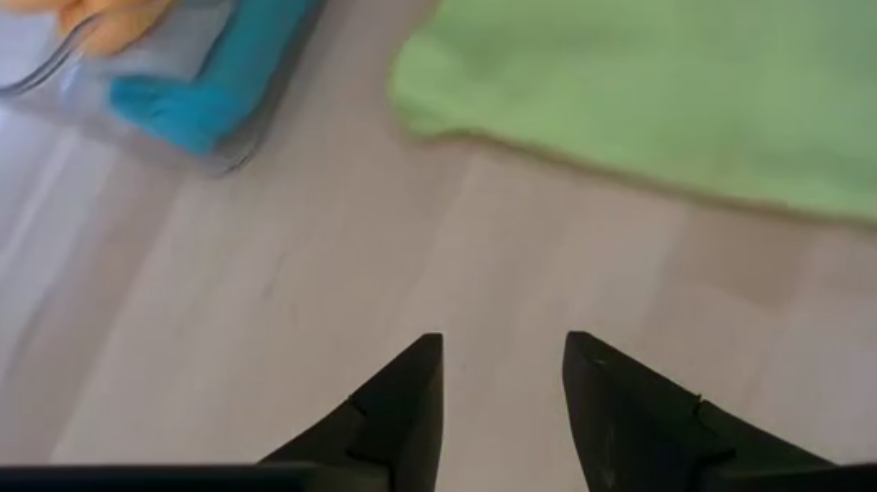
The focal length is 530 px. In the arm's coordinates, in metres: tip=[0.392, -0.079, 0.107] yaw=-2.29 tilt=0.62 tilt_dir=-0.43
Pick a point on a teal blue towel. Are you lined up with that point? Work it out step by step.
Teal blue towel: at (189, 113)
Spot straight below the gripper: (534, 383)
Gap right in the picture ≈ -0.149 m
Gap up in the picture ≈ 0.120 m
Picture right, in the arm's axes = (cos(yaw), sin(yaw)) = (cos(-2.29), sin(-2.29)) = (-0.659, -0.752)
Picture up, in the arm's axes = (-sin(yaw), cos(yaw)) = (0.752, -0.659)
Move = gap right * picture right + gap up * picture up = -0.149 * (-0.659, -0.752) + 0.120 * (0.752, -0.659) = (0.188, 0.033) m
Target = tip + move = (0.392, -0.079) + (0.188, 0.033) = (0.580, -0.046) m
Distance to move = sqrt(0.188^2 + 0.033^2) = 0.191 m
Lined up (within 0.02 m)? 0.191 >= 0.02, so no
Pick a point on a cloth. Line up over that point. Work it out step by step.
Cloth: at (762, 88)
Spot straight below the gripper: (534, 383)
Gap right in the picture ≈ 0.099 m
Gap up in the picture ≈ 0.118 m
Picture right, in the arm's axes = (cos(yaw), sin(yaw)) = (cos(-2.29), sin(-2.29)) = (-0.659, -0.752)
Picture up, in the arm's axes = (-sin(yaw), cos(yaw)) = (0.752, -0.659)
Move = gap right * picture right + gap up * picture up = 0.099 * (-0.659, -0.752) + 0.118 * (0.752, -0.659) = (0.023, -0.152) m
Target = tip + move = (0.392, -0.079) + (0.023, -0.152) = (0.415, -0.231) m
Distance to move = sqrt(0.023^2 + (-0.152)^2) = 0.154 m
Lined up before moving (within 0.02 m)? 0.154 >= 0.02, so no
